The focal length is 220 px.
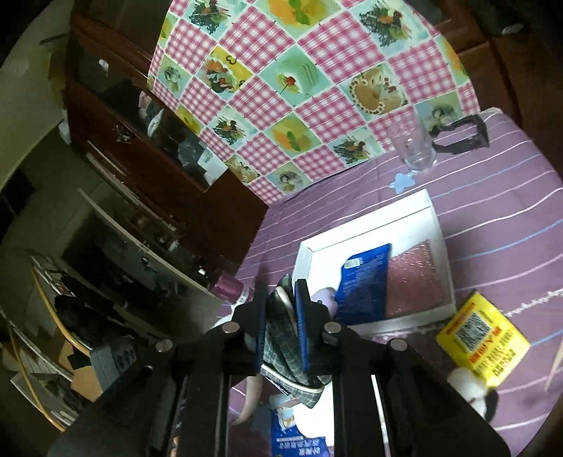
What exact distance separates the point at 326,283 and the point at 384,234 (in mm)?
137

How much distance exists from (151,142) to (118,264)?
10.301 feet

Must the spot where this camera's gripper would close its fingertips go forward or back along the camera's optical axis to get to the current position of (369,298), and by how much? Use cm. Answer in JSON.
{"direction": "forward", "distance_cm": 13.8}

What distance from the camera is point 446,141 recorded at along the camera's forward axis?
326 mm

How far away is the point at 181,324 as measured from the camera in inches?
102.13

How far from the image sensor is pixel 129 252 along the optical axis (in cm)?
301.6

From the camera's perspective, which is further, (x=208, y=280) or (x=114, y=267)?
(x=114, y=267)

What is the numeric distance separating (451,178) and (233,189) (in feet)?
2.507

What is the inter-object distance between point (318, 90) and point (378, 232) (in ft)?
1.058

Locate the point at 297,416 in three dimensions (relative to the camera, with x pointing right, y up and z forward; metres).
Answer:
(0.026, -0.262, 0.223)

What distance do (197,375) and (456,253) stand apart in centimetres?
31.1

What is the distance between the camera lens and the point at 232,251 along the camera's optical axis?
1.343m

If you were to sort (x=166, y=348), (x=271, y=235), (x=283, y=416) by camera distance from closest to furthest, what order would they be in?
1. (x=166, y=348)
2. (x=283, y=416)
3. (x=271, y=235)

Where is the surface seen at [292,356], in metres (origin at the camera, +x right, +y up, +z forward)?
(0.008, -0.070, 0.108)

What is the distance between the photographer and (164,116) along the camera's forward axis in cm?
75.5

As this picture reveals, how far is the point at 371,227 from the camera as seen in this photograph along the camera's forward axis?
36.8 cm

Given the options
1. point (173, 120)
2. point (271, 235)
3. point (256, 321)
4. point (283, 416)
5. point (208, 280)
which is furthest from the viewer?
point (173, 120)

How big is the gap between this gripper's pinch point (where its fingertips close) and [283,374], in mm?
54

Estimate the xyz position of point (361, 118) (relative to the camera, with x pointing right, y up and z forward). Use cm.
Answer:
(19.2, 26.4, 42.8)

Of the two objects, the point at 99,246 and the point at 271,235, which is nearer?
the point at 271,235

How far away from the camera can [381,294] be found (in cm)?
25.5

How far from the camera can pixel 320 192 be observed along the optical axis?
0.622 meters

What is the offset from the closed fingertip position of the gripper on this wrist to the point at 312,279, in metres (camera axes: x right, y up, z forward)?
(0.065, -0.057, 0.286)

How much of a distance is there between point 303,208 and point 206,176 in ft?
1.707

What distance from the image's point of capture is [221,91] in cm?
45.1

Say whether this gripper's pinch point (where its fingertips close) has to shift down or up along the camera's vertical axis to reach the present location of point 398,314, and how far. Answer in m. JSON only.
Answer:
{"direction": "down", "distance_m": 0.061}

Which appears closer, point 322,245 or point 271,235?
point 322,245
